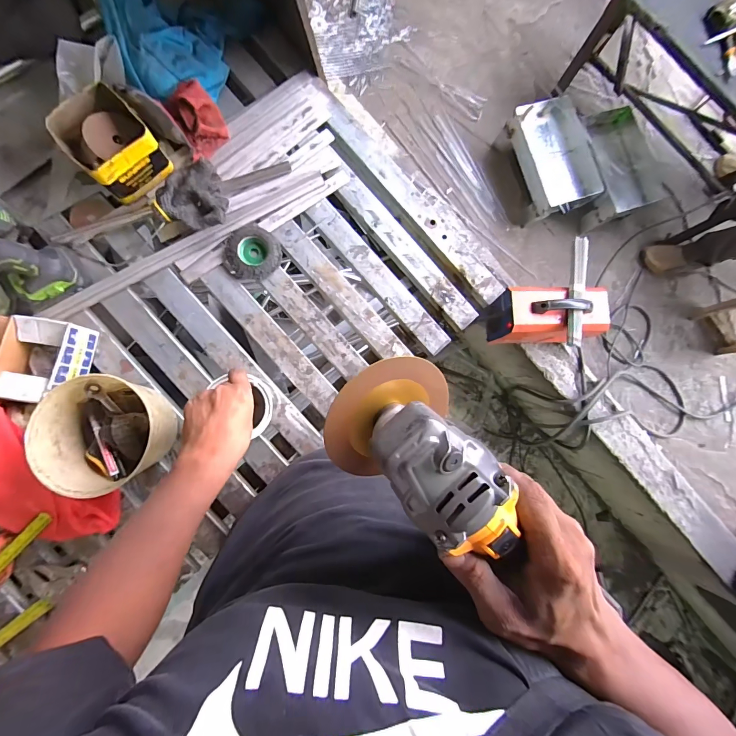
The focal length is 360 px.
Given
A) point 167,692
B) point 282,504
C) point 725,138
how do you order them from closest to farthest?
1. point 167,692
2. point 282,504
3. point 725,138

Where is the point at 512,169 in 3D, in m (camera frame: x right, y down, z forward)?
(0.543, -0.745, 1.341)

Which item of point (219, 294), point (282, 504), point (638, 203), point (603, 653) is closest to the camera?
point (603, 653)

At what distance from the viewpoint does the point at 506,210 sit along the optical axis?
1.402 metres

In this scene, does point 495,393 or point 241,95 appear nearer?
point 241,95

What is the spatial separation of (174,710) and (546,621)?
0.229 meters

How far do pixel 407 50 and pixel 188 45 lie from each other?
102.8 cm

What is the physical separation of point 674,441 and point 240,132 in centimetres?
169.8

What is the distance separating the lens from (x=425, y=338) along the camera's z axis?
26.83 inches

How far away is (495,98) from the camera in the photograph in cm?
134.7

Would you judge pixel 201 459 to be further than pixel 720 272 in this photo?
No

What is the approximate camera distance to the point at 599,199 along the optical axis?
4.153 feet

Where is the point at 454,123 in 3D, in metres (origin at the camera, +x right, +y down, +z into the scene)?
(0.333, -0.934, 1.367)

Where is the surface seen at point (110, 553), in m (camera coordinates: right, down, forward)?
(-0.265, 0.192, 0.365)

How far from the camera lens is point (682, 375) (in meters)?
1.393

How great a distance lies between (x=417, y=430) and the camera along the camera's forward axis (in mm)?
215

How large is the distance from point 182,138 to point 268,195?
164 millimetres

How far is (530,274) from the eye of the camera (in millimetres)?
1338

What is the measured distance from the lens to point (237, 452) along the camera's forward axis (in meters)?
0.460

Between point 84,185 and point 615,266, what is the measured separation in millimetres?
1599

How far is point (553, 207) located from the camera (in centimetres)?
119.8

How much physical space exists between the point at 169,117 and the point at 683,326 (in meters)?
1.839

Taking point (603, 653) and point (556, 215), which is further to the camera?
point (556, 215)
